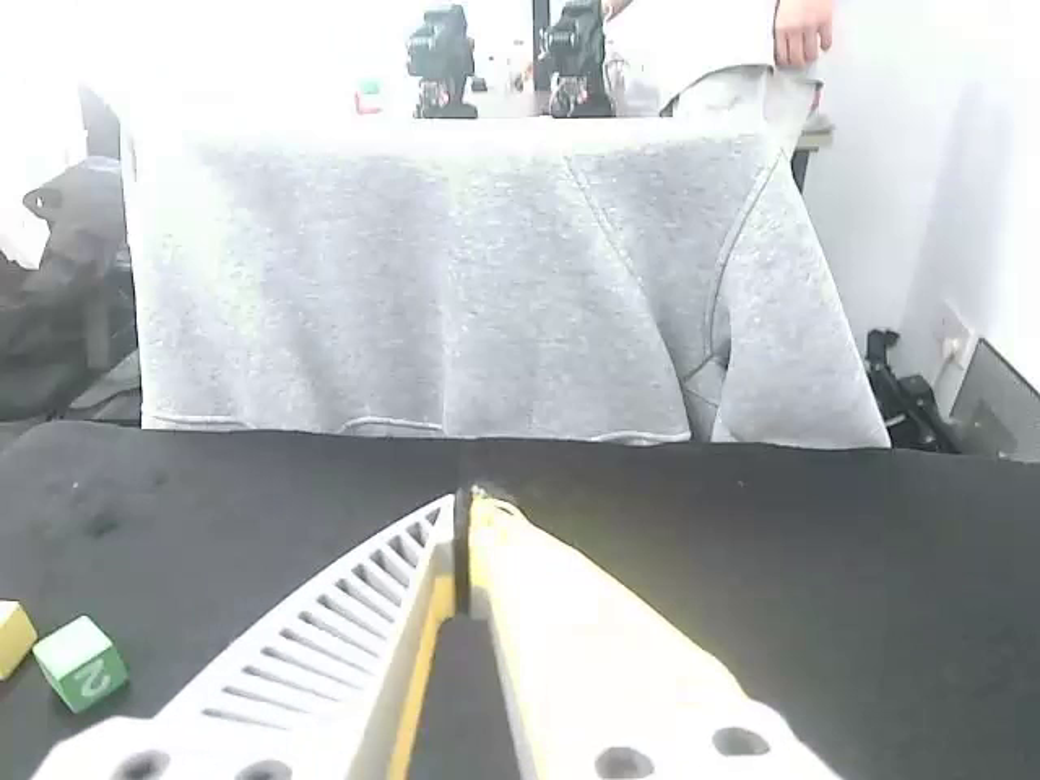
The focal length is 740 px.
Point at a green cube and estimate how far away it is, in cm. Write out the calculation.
Location: (80, 663)
Endpoints: (58, 628), (103, 698)
Span in the image = sqrt((103 - 58)**2 + (698 - 628)**2) = 83 px
Physical span ~ 4.0 cm
Distance from the camera = focal length * physical span / span in the image = 740 * 4.0 / 83 = 35.7 cm
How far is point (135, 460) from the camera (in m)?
0.548
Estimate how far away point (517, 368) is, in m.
0.584
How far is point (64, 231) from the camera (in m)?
1.264
